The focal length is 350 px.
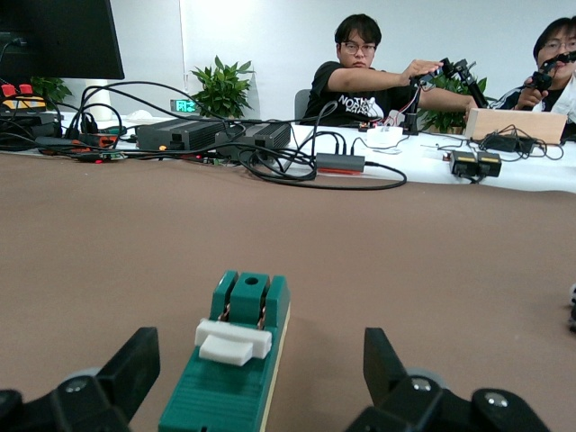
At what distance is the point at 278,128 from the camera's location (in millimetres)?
790

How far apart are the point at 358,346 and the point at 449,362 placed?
5.9cm

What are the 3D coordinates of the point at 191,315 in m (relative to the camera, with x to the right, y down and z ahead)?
(-0.075, 0.072, 0.263)

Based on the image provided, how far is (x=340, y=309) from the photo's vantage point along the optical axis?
27.6 centimetres

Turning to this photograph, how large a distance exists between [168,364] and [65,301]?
0.12m

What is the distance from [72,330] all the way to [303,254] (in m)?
0.21

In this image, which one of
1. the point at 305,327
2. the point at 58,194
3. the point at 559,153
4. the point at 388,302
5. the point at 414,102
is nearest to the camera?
the point at 305,327

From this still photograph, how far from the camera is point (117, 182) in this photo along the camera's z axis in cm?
55.8

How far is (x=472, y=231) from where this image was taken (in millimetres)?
425

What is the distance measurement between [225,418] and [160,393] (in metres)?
0.07

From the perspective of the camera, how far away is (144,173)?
606 mm

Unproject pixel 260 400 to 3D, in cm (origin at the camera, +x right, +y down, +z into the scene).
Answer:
(-1.4, 8.4, 16.2)

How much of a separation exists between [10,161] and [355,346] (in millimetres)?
732

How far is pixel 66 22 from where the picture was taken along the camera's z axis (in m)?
0.74

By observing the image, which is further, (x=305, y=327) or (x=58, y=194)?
(x=58, y=194)

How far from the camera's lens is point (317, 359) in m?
0.23

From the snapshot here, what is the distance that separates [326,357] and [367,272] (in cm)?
12.0

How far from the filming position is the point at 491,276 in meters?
0.33

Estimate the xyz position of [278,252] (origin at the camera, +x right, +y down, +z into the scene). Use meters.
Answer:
(-0.012, 0.033, 0.360)

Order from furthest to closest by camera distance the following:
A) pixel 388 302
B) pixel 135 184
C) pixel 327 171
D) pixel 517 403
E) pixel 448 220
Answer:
pixel 327 171, pixel 135 184, pixel 448 220, pixel 388 302, pixel 517 403

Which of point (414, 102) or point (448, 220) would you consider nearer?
point (448, 220)

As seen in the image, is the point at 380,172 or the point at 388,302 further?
the point at 380,172

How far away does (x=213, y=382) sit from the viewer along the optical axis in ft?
0.55
